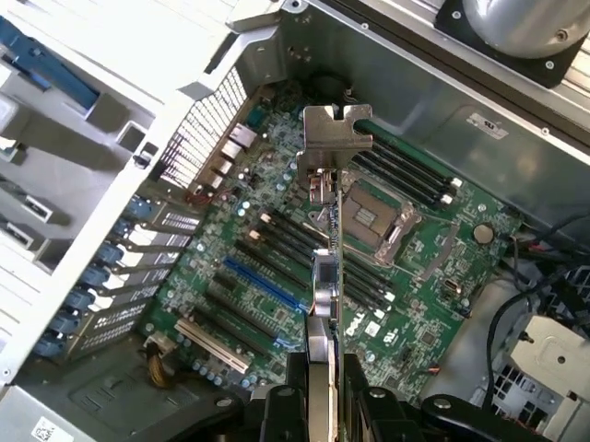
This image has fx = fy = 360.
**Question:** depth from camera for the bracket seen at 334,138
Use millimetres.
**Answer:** 124 millimetres

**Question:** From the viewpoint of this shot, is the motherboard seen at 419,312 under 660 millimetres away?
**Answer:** Yes

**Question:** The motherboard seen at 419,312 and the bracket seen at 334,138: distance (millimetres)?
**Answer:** 295 millimetres

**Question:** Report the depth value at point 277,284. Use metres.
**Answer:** 0.382 metres

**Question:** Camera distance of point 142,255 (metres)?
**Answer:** 0.305 metres

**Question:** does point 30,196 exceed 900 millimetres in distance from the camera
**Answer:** No

